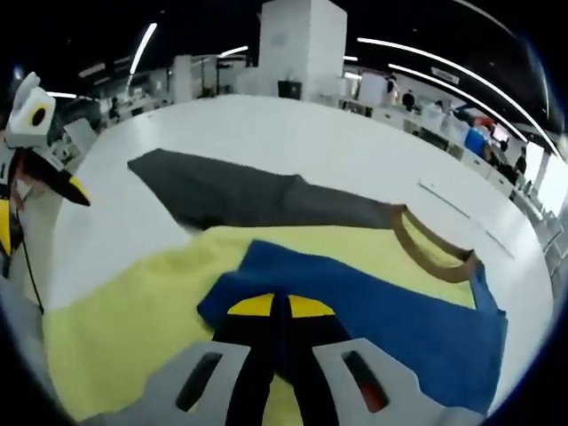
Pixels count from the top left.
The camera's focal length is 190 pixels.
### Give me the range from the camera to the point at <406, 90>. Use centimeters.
452.9 cm

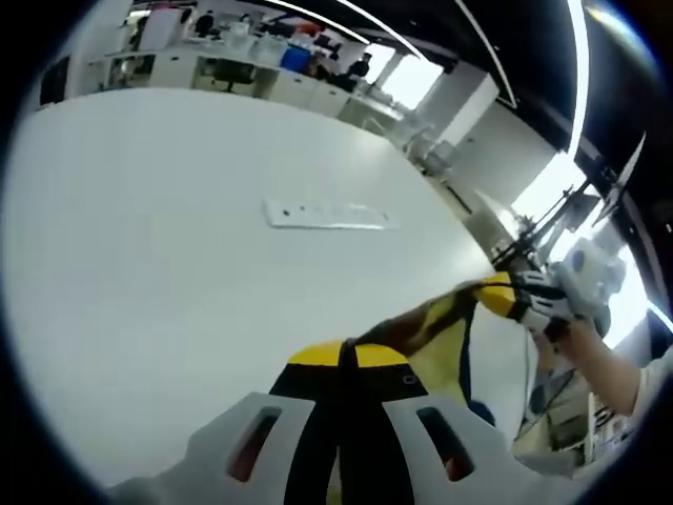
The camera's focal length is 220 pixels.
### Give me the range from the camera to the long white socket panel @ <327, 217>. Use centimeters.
37.0 cm

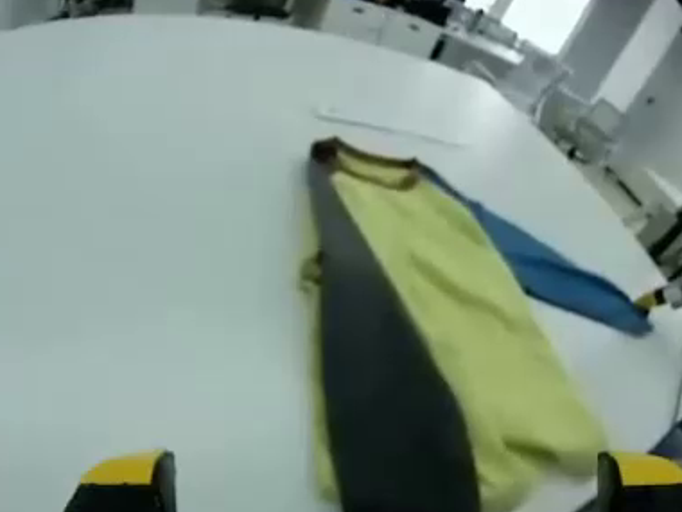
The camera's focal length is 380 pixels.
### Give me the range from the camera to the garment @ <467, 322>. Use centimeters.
33.6 cm

